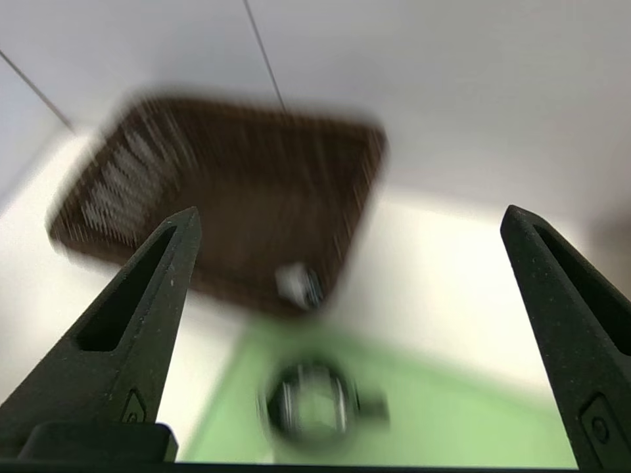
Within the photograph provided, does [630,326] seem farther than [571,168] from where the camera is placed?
No

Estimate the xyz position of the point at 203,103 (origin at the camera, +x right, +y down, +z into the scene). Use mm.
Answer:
(-117, -139, 448)

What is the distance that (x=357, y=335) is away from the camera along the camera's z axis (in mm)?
395

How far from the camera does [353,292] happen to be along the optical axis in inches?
16.54

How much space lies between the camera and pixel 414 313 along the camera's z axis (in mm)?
407

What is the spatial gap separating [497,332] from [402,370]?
0.304ft

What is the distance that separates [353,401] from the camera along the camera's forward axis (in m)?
0.35

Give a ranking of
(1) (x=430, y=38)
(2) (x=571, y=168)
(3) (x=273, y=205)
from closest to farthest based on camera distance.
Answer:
(1) (x=430, y=38)
(2) (x=571, y=168)
(3) (x=273, y=205)

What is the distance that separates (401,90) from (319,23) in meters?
0.08

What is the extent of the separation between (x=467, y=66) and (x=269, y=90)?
18.8 cm

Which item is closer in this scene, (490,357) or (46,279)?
(490,357)

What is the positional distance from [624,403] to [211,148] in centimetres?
47.9

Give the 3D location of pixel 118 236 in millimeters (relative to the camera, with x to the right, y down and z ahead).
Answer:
(-217, 0, 470)

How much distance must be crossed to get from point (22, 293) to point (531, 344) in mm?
556

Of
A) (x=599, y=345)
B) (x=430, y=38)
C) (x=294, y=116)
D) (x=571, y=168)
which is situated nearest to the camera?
(x=599, y=345)

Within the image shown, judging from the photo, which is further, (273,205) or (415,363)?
(273,205)

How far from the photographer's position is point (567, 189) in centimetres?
36.8

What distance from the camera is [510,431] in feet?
1.10

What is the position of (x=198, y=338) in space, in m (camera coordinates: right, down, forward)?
(-0.116, 0.101, 0.422)

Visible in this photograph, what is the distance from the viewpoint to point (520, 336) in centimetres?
37.5

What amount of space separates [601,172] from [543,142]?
0.169 feet

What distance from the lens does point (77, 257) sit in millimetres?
391

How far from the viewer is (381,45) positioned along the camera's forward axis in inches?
12.77
